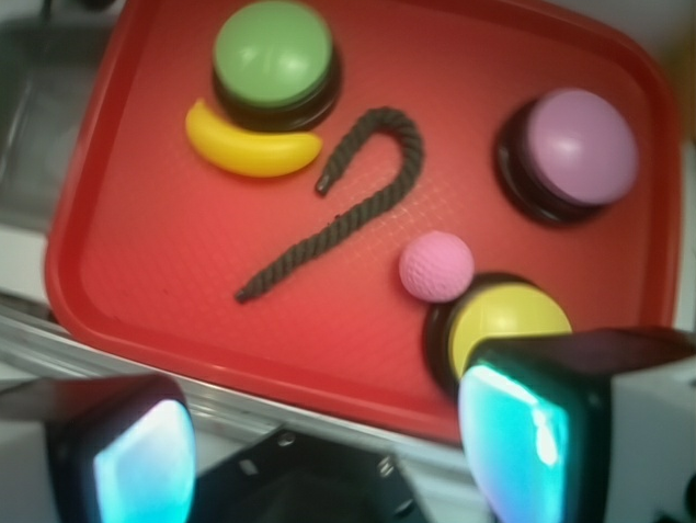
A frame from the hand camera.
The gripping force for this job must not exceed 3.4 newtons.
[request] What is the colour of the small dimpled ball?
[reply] Pink
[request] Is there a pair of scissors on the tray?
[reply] No, there is not.
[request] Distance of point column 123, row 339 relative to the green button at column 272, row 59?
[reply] 19.1 centimetres
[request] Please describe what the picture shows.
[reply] The picture shows a tray holding three domed buttons with dark bases, a toy banana, a curved piece of rope and a small textured ball, with two glowing gripper fingers in the foreground.
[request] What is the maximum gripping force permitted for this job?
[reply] 3.4 newtons
